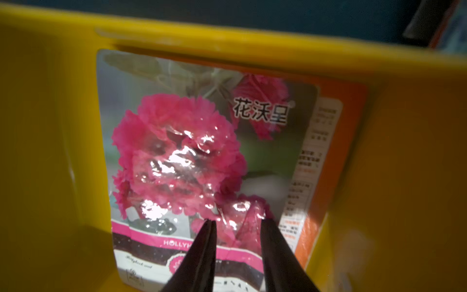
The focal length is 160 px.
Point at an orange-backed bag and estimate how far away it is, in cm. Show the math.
Pixel: (328, 151)
Opposite edges: (307, 263), (334, 80)
Apparent size = sqrt((334 - 307)^2 + (263 - 80)^2) = 185 px
Real size: about 11.2 cm
Distance = focal length * real size / apparent size = 160 * 11.2 / 185 = 9.7 cm
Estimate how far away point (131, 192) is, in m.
0.11
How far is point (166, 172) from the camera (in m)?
0.10
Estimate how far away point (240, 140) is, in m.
0.09
